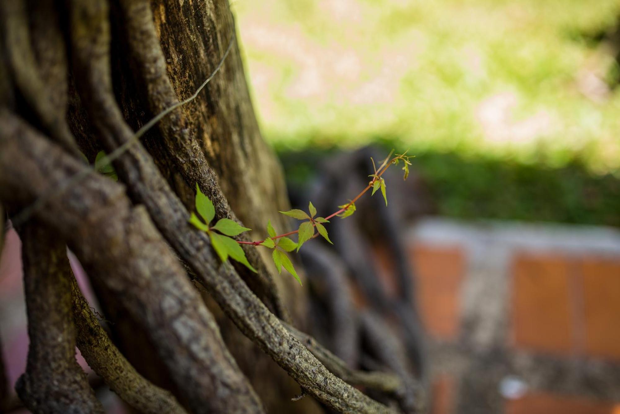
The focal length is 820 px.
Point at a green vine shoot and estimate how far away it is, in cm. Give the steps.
Position in the image: (283, 241)
Endpoints: (212, 245), (408, 176)
Span in pixels = √((408 − 212)² + (245 − 176)²) = 208 px
True span ≈ 16.7 cm
Depth = focal length × true span ÷ span in pixels = 820 × 16.7 ÷ 208 = 65.8 cm
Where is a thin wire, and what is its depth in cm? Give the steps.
Position in the image: (111, 155)
Endpoints: (15, 225), (234, 37)
Span in pixels = √((234 − 15)² + (225 − 37)²) = 289 px
True span ≈ 18.9 cm
Depth = focal length × true span ÷ span in pixels = 820 × 18.9 ÷ 289 = 53.6 cm
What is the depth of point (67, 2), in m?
0.538
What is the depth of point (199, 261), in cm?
59.8
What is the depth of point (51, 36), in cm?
54.3
